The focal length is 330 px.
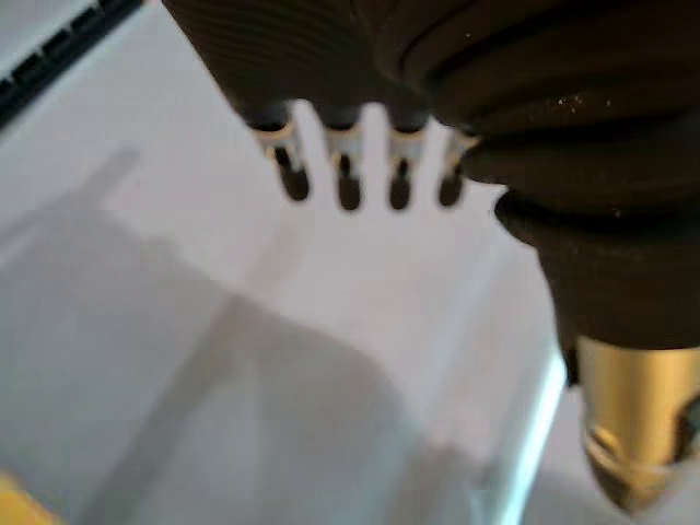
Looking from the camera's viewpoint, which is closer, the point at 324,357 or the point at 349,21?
the point at 349,21

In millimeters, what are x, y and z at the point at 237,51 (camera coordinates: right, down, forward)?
(-26, -48, 71)

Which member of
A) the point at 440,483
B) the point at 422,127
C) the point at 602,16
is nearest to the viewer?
the point at 602,16

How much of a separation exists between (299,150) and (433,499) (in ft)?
2.00

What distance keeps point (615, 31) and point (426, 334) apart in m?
0.60

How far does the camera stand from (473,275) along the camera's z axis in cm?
67.1

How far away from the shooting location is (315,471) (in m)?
0.57

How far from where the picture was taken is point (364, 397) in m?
0.60

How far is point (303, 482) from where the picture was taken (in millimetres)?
561

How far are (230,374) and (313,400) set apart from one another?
0.534 ft

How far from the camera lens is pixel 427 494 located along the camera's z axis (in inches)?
21.79

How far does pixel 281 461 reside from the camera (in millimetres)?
572

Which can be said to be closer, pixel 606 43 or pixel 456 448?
pixel 606 43

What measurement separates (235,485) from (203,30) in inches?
26.05

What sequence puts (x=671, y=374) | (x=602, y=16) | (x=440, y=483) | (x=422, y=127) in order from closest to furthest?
(x=602, y=16) → (x=422, y=127) → (x=671, y=374) → (x=440, y=483)

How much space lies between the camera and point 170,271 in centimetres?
68.1

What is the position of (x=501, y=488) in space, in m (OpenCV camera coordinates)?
(0.233, 0.354, 0.555)

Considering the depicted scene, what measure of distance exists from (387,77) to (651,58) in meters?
0.05

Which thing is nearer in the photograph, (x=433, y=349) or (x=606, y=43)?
(x=606, y=43)

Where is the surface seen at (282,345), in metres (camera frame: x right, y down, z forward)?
(-0.149, 0.134, 0.632)

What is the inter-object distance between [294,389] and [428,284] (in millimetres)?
324

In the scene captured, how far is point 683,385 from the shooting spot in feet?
0.42

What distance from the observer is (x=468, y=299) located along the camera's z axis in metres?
0.66
